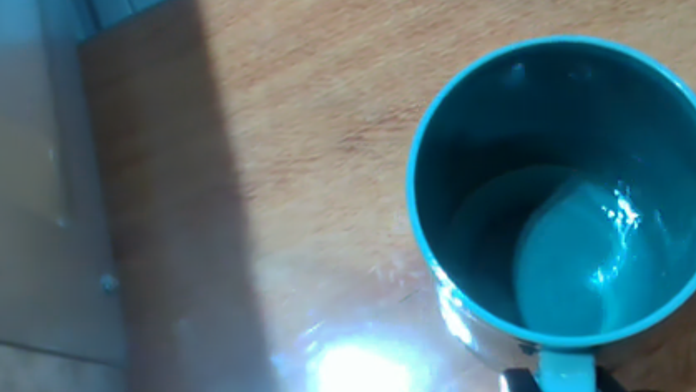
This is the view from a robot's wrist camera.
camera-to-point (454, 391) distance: 11.2 in
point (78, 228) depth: 11.4 in
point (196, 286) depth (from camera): 12.7 in
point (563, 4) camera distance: 12.9 in
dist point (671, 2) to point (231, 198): 8.2 in
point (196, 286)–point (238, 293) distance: 0.7 in
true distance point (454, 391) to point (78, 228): 6.0 in
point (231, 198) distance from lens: 13.1 in
